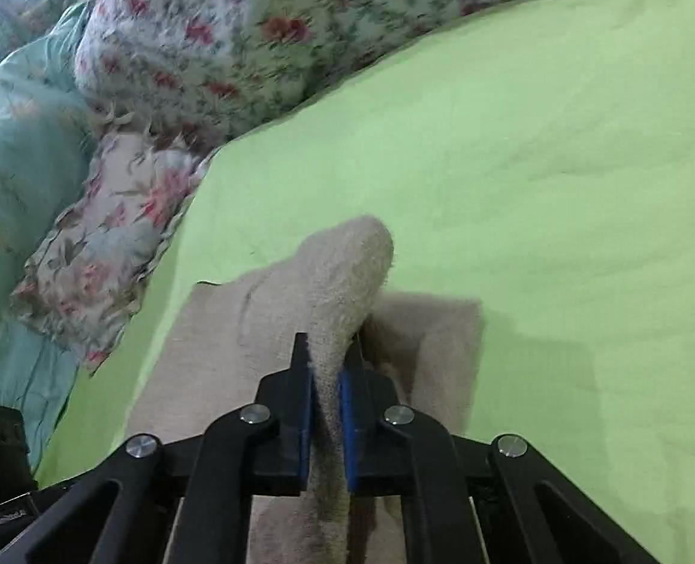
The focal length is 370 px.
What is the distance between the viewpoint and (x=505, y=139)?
213 millimetres

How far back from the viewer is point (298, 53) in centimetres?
35.7

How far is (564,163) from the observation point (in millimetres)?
181

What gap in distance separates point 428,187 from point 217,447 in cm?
21.5

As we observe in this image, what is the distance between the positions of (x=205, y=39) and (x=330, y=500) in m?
0.455

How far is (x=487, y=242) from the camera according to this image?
198mm

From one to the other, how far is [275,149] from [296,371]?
0.356 metres

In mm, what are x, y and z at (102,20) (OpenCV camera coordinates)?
(-369, -390, 358)

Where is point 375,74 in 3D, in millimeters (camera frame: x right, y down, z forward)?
(32, -211, 334)

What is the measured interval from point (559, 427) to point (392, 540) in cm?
8.3

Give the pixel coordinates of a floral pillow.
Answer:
(104, 242)

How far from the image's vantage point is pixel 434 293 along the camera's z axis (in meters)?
0.209

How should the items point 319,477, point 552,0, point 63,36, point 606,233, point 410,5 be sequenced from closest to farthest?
1. point 319,477
2. point 606,233
3. point 552,0
4. point 410,5
5. point 63,36

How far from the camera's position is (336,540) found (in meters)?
0.092

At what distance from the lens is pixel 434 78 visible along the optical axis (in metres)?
0.277

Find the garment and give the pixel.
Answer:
[434, 344]

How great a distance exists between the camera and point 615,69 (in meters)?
0.168

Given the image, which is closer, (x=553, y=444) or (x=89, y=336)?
(x=553, y=444)

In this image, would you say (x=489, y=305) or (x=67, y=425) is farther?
(x=67, y=425)
